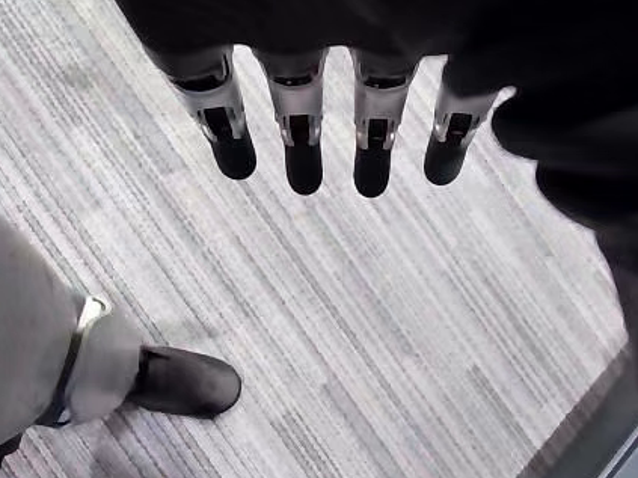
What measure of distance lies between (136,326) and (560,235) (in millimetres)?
606

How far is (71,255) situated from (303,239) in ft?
0.82

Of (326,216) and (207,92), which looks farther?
(326,216)

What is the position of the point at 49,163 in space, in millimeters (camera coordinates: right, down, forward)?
(-289, -79, 540)

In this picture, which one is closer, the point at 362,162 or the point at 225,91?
the point at 225,91

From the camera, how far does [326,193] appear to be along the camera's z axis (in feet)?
2.00

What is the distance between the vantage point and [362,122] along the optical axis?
0.527 ft

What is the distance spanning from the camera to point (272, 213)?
22.95 inches

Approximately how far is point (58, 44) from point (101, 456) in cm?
46.6

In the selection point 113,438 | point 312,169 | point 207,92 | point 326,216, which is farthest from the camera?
point 326,216

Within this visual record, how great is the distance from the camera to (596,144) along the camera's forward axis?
6.1cm

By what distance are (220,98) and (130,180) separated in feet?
1.50

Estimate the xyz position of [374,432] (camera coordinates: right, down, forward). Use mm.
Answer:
(66, 224, 512)

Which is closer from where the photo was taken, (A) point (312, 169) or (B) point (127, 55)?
(A) point (312, 169)

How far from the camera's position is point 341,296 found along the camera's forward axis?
564 mm

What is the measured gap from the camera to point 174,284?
1.716 feet

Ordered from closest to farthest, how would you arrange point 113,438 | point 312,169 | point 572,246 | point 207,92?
point 207,92 < point 312,169 < point 113,438 < point 572,246

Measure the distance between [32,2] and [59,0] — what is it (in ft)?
0.09

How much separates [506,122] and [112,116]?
0.58 metres

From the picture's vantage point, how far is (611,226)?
0.07 meters

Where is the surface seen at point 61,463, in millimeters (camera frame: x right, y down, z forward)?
(-244, 214, 440)

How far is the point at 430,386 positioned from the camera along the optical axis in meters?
0.55

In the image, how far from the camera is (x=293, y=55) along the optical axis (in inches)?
4.01
